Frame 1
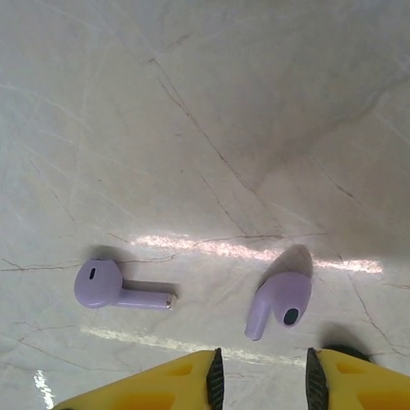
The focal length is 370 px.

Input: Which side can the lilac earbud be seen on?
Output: right
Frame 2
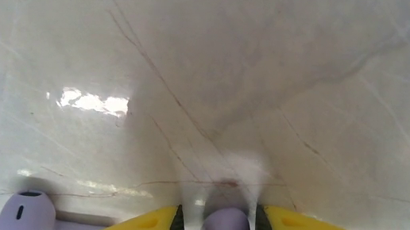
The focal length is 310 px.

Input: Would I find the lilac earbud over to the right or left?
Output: left
